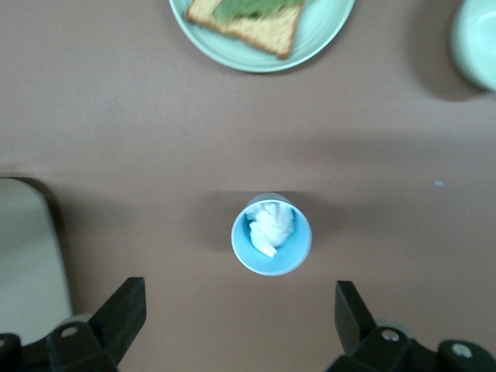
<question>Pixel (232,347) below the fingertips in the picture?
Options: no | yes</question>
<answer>yes</answer>
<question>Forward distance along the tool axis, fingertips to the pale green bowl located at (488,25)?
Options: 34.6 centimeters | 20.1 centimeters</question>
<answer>20.1 centimeters</answer>
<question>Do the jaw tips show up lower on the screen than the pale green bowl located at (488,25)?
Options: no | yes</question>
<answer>yes</answer>
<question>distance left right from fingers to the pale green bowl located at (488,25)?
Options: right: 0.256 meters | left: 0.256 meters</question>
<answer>right: 0.256 meters</answer>
